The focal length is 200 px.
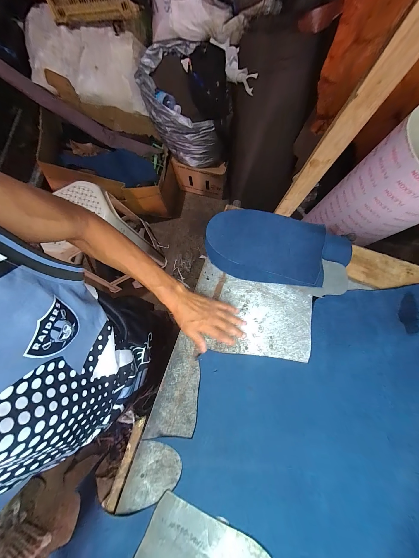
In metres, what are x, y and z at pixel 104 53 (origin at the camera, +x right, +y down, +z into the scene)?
(-0.550, -1.183, 1.058)

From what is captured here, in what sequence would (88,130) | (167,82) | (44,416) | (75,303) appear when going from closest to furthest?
(44,416) < (75,303) < (167,82) < (88,130)

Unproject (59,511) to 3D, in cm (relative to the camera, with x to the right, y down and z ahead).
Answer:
(-83.7, 129.5, 112.7)

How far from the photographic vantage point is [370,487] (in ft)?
1.433

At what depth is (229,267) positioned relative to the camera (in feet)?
1.636

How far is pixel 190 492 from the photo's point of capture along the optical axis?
42.0 centimetres

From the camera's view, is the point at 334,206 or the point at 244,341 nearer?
the point at 244,341

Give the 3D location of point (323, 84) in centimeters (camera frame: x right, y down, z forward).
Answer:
(45.3, -77.1, 80.2)

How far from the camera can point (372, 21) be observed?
64.2 centimetres

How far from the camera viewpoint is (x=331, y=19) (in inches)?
30.62

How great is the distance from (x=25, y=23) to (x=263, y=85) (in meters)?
1.237

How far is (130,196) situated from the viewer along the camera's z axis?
1.165 metres

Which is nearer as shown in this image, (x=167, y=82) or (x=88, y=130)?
(x=167, y=82)

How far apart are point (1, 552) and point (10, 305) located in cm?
173.1

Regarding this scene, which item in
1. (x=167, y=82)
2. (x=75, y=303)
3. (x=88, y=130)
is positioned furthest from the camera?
(x=88, y=130)

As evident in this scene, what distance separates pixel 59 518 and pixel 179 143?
217.5cm

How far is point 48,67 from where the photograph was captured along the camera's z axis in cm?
106.8

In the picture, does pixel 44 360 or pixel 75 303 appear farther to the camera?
pixel 75 303

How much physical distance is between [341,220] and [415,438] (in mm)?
701

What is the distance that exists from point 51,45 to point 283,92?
1210 millimetres

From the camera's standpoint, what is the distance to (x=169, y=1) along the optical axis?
2.812 feet

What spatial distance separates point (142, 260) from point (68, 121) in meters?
1.291

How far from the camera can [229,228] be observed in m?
0.505
